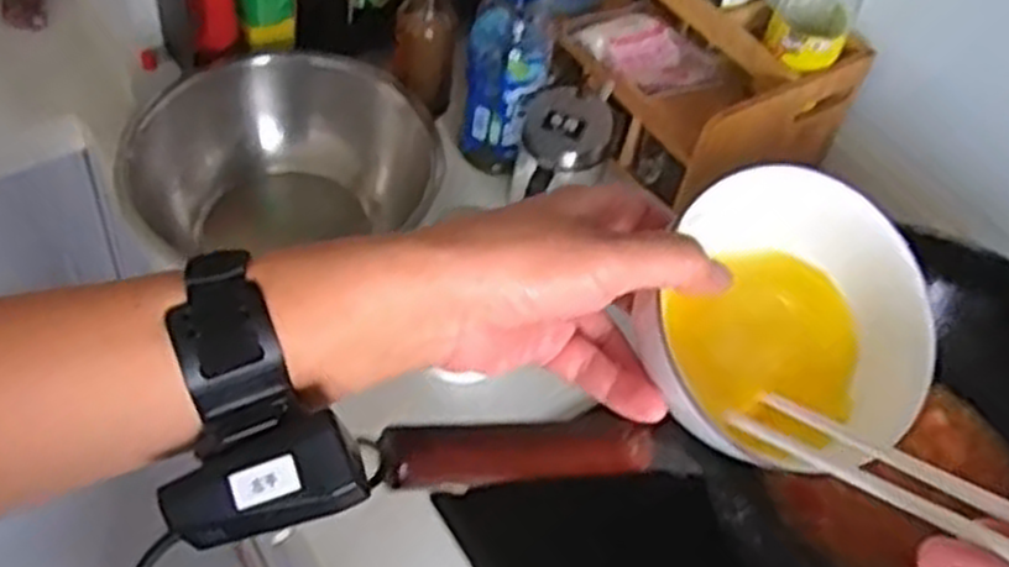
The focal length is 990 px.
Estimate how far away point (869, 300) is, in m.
0.383
